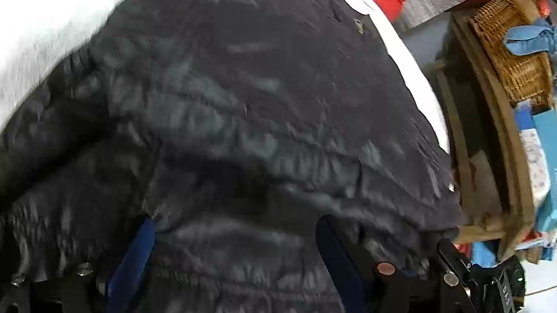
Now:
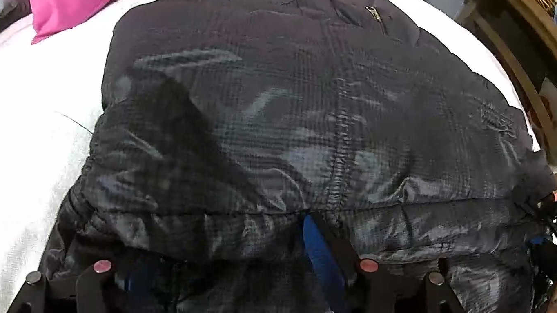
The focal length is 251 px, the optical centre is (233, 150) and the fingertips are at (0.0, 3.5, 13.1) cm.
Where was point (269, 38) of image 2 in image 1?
[281, 2]
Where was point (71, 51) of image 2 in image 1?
out of view
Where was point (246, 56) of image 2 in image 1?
[262, 6]
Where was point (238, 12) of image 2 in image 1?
out of view
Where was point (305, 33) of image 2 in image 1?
[308, 13]
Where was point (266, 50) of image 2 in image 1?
[277, 10]
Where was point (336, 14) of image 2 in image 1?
[330, 12]
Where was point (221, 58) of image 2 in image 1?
out of view
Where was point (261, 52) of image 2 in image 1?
[273, 9]
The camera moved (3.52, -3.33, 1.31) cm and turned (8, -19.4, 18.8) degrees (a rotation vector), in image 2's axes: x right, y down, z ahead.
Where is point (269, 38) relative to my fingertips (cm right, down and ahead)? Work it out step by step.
In image 1: (281, 2)
Lens distortion: large, but it has little effect on this depth
Without the rotation = (281, 2) rotated by (-8, 19.4, -18.8) degrees = (321, 13)
Shift in x = 321 − 269 = 52 px
Pixels from centre = 321 − 233 = 88 px
Depth = (focal length × move right − pixels from centre × move ahead) ÷ shift = (251 × 3.52 − 88 × 1.31) ÷ 52 = (883.52 − 115.28) ÷ 52 = 768.24 ÷ 52 = 14.8 cm
Right of the camera ≈ 2.3 cm
Down from the camera ≈ -7.2 cm
Offset = (right, down, depth) − fingertips = (2.3, -7.2, 14.8) − (0.0, 3.5, 13.1) = (2.3, -10.7, 1.7) cm
Would closing now pinch that exact spot? no
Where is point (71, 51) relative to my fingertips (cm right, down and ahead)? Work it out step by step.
In image 1: out of view, so can't triangulate
Depth by eye ≈ 19.7 cm
Right of the camera ≈ -16.1 cm
Down from the camera ≈ -9.9 cm
Offset = (right, down, depth) − fingertips = (-16.1, -9.9, 19.7) − (0.0, 3.5, 13.1) = (-16.1, -13.4, 6.6) cm
Would closing now pinch that exact spot? no
